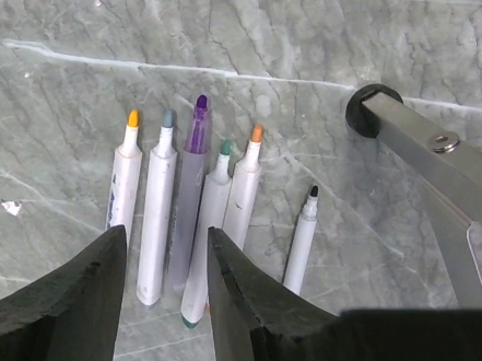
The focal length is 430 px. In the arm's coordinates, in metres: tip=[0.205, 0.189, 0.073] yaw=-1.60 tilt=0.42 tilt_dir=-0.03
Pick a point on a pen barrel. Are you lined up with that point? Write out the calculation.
Pen barrel: at (163, 164)
Going straight down, the gripper lands at: (169, 168)
Offset right in the image ≈ -0.003 m
Offset up in the image ≈ 0.002 m
Image right, in the arm's axes = (cos(yaw), sin(yaw)) = (cos(-1.60), sin(-1.60)) = (-0.029, -1.000)
Image up, in the arm's axes = (-sin(yaw), cos(yaw)) = (1.000, -0.029)
Move = offset right × image right + offset up × image up = -0.003 × (-0.029, -1.000) + 0.002 × (1.000, -0.029) = (0.002, 0.003) m
Target = tip + move = (0.205, 0.189) + (0.002, 0.003) = (0.207, 0.192) m
Distance to move = √(0.002² + 0.003²) = 0.004 m
Lined up (within 0.02 m)? 0.004 < 0.02, so yes
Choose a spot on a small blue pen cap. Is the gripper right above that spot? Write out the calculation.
Small blue pen cap: at (167, 120)
Going straight down, the gripper lands at: (169, 168)
Offset right in the image ≈ -0.001 m
Offset up in the image ≈ 0.022 m
Image right, in the arm's axes = (cos(yaw), sin(yaw)) = (cos(-1.60), sin(-1.60)) = (-0.029, -1.000)
Image up, in the arm's axes = (-sin(yaw), cos(yaw)) = (1.000, -0.029)
Move = offset right × image right + offset up × image up = -0.001 × (-0.029, -1.000) + 0.022 × (1.000, -0.029) = (0.022, 0.000) m
Target = tip + move = (0.205, 0.189) + (0.022, 0.000) = (0.227, 0.189) m
Distance to move = √(0.022² + 0.000²) = 0.022 m
Lined up (within 0.02 m)? 0.022 ≥ 0.02, so no
